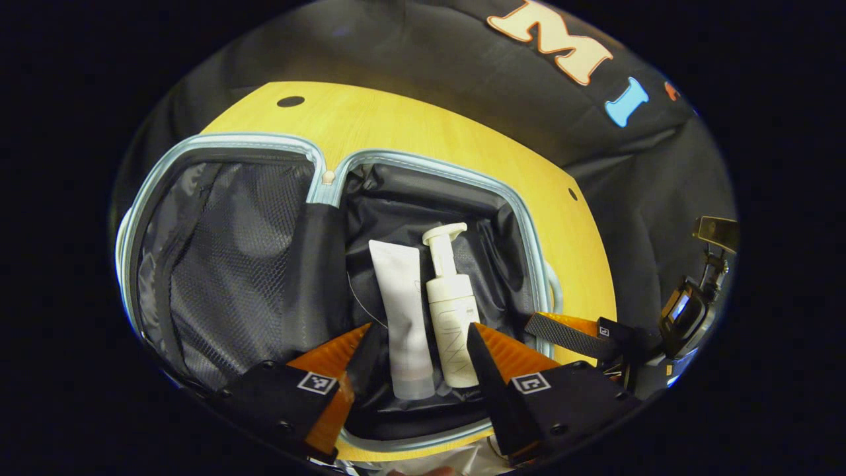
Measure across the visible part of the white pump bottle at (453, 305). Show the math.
Real size ≈ 4.2 cm
Edges: (429, 309), (476, 303)
Apparent size = √((476 - 429)² + (309 - 303)²) = 47 px
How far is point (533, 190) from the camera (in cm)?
41.8
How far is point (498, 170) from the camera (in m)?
0.39
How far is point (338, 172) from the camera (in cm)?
16.6
